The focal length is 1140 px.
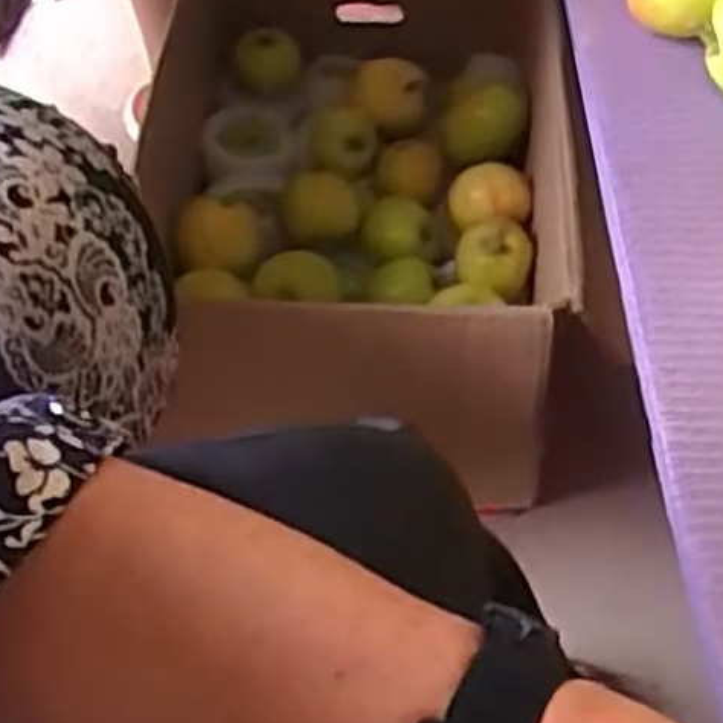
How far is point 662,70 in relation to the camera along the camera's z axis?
1.800 ft

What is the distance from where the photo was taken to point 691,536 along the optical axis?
0.397 m

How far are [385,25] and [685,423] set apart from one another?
0.667 metres

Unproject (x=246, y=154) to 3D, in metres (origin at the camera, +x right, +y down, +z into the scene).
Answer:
(-0.093, -0.168, 0.931)

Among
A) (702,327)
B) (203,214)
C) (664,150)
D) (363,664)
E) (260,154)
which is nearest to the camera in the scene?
(363,664)

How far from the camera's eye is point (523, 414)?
70.0cm

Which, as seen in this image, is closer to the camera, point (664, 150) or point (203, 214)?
point (664, 150)

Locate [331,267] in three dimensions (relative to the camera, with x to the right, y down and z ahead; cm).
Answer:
(-2.1, -7.0, 84.7)

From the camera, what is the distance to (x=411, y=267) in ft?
2.800

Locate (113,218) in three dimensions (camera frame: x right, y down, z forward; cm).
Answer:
(-10.5, -6.1, 49.0)

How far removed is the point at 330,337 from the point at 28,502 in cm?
40.7

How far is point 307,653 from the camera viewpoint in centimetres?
27.6

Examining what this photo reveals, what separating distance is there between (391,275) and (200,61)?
277 millimetres

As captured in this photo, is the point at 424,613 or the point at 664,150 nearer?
the point at 424,613

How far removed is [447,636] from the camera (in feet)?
0.906

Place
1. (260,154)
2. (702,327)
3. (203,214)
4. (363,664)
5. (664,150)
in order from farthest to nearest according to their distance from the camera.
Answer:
(260,154), (203,214), (664,150), (702,327), (363,664)

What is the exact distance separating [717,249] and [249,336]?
31.5cm

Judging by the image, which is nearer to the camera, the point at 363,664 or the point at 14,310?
the point at 363,664

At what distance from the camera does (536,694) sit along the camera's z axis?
26.1 cm

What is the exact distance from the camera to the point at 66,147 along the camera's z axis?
49.5 cm

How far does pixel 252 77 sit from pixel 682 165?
1.793ft

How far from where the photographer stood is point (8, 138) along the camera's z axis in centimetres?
47.3

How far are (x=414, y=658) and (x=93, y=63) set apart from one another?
3.865ft
